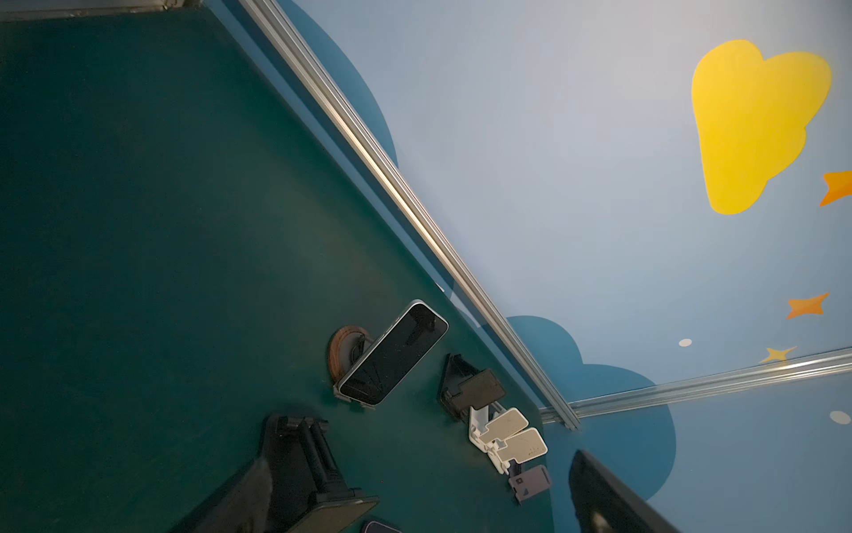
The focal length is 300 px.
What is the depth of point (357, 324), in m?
0.428
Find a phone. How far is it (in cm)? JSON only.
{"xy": [392, 355], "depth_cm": 35.7}
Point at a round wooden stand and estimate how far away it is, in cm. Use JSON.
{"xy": [344, 351], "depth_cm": 38.2}
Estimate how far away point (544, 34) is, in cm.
38.0
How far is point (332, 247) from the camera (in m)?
0.439
